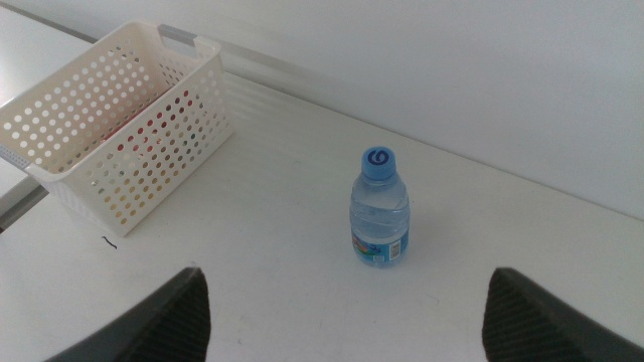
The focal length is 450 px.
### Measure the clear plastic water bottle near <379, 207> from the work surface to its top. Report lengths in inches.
6.9 inches

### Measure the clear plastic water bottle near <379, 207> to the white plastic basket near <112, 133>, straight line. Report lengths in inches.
18.3 inches

